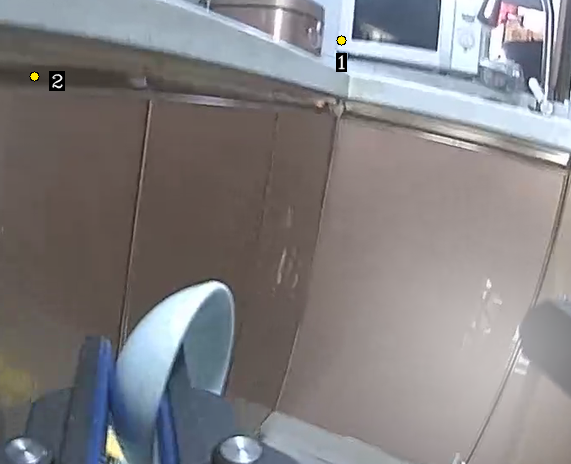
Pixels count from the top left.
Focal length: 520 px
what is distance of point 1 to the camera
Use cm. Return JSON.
{"value_cm": 147.1}
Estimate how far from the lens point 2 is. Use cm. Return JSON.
{"value_cm": 28.3}
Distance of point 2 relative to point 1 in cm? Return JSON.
{"value_cm": 131.8}
